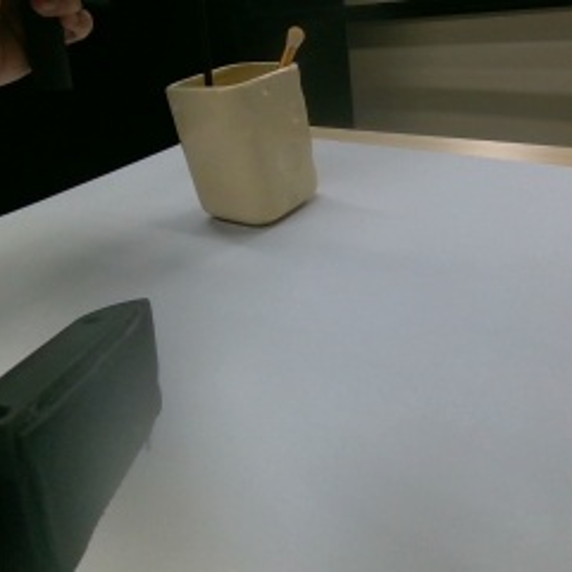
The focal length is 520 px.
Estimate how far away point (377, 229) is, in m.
0.381
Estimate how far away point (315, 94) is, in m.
1.409
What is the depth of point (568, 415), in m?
0.212
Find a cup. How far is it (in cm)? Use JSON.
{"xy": [241, 120], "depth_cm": 36.4}
